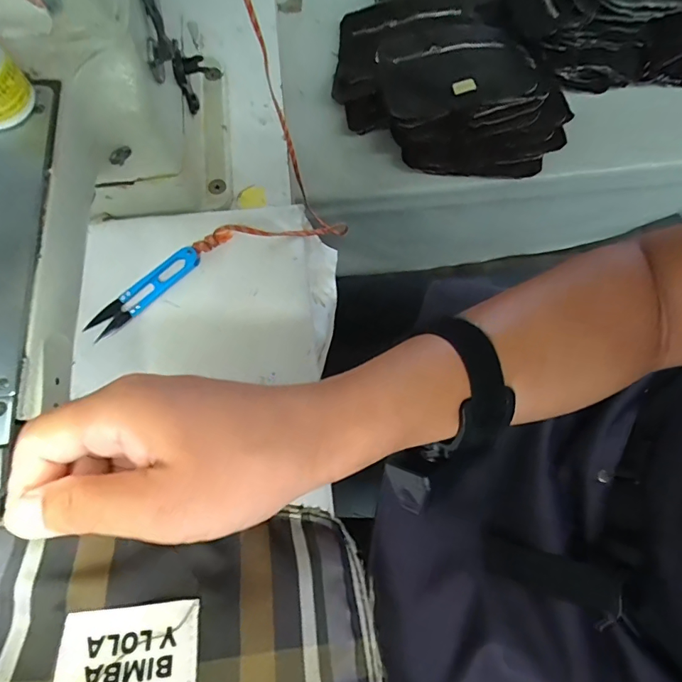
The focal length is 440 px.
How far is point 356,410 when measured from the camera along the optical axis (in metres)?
0.187

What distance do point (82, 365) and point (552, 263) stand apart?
0.995 metres

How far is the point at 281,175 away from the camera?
15.83 inches

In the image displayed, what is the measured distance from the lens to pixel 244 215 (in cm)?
36.8

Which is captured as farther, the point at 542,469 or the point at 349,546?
the point at 542,469

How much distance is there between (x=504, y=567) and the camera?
37.8 cm

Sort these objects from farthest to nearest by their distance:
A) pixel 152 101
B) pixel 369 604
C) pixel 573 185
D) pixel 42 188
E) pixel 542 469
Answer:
pixel 573 185 > pixel 542 469 > pixel 152 101 > pixel 42 188 > pixel 369 604

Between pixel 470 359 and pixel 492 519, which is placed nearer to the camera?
pixel 470 359

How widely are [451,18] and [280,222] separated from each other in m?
0.458

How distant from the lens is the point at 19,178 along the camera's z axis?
22.3cm

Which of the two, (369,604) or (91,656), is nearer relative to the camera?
(91,656)

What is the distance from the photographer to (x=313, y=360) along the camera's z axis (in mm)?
340

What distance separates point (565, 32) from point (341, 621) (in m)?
0.691

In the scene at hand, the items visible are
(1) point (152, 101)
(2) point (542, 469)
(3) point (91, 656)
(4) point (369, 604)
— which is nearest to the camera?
(3) point (91, 656)

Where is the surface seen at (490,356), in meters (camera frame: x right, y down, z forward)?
(0.078, 0.008, 0.231)

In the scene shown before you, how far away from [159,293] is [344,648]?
27.3cm

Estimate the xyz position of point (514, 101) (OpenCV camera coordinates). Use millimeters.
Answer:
(228, -314, 579)

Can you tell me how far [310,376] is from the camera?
337 mm

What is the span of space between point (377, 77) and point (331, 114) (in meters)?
0.087

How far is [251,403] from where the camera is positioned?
0.181m

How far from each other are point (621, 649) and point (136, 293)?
1.565 feet

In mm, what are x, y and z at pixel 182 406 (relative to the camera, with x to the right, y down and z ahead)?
(-62, 25, 171)

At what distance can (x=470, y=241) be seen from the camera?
81.9 cm
